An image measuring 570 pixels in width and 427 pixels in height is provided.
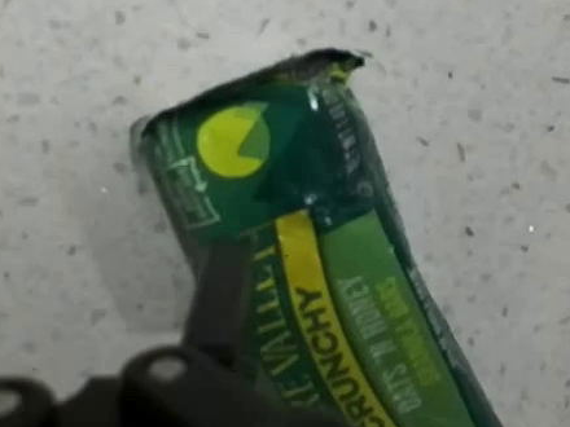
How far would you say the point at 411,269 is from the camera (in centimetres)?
19.0

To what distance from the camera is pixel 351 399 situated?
0.19 meters

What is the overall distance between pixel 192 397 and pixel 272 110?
84 millimetres

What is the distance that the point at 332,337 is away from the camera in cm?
19.1

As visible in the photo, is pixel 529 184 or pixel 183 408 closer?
pixel 183 408

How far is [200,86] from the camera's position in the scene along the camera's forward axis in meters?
0.20

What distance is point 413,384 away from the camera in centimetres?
19.4

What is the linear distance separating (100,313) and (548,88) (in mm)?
111

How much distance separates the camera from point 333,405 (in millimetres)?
196

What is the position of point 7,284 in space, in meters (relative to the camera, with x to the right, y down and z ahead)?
(-0.061, 0.015, 0.213)

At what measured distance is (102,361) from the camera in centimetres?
21.8

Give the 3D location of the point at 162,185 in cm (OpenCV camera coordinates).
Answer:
(-2.4, -0.6, 19.0)

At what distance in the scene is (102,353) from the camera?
217 millimetres

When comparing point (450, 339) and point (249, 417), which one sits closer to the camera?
point (249, 417)

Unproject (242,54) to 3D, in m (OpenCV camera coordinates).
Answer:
(-0.009, -0.034, 0.201)

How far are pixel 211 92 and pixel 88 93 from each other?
3.3 centimetres

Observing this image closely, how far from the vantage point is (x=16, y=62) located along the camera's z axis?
0.20m

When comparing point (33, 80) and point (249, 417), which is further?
point (33, 80)

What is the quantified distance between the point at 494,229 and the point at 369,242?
0.04 meters

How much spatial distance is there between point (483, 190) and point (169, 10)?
0.260 feet
